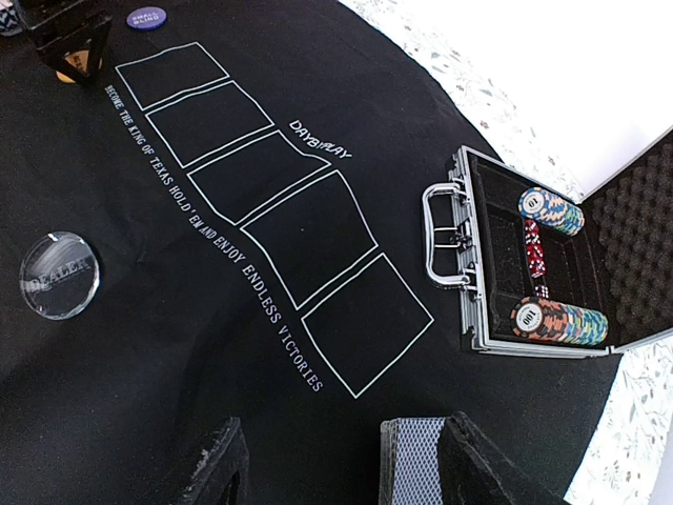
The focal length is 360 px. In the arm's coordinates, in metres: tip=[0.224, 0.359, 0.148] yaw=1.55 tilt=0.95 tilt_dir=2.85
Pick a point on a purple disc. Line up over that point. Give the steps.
Purple disc: pixel (148, 18)
Where the gripper would land: (269, 423)
Gap right in the picture: about -0.181 m
Gap up in the picture: about 0.380 m
Picture right, in the arm's axes = (cos(yaw), sin(yaw)) = (cos(1.55), sin(1.55)) = (0.021, 1.000)
Picture up, in the arm's axes = (-sin(yaw), cos(yaw)) = (-1.000, 0.021)
Move = gap right * picture right + gap up * picture up = -0.181 * (0.021, 1.000) + 0.380 * (-1.000, 0.021) = (-0.384, -0.173) m
Goal = tip + move = (0.224, 0.359) + (-0.384, -0.173) = (-0.160, 0.186) m
Distance to move = sqrt((-0.384)^2 + (-0.173)^2) = 0.421 m
Lined up before the move (within 0.02 m)? 0.421 >= 0.02, so no
